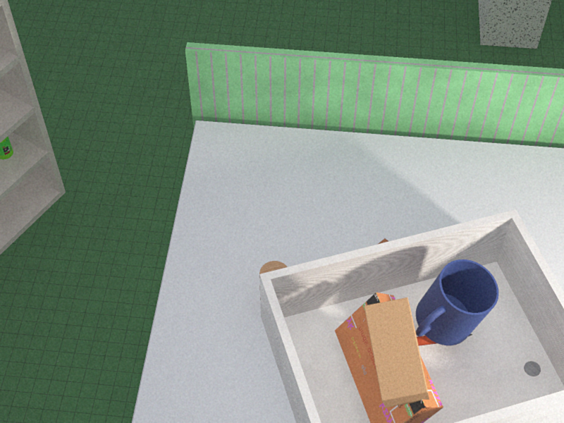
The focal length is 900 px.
Which object has the greater depth, the box seen at (396, 352) or the mug seen at (462, 292)?
Answer: the mug
From this vantage point, how far off is the coin seen at (532, 369)?
Answer: 1.32 m
Tell me the distance from the viewpoint to the spot at (421, 347).
Answer: 1.34 m
Quick one: depth of the spot at (199, 256)?
Answer: 1.44 m
How much further from the camera does the spot at (330, 308) appear to be than the spot at (510, 410)?
Answer: 0.23 m
Give me the range from the camera to the spot at (488, 357).
Answer: 1.33 m
Camera distance of the spot at (385, 415)?
Answer: 1.23 m
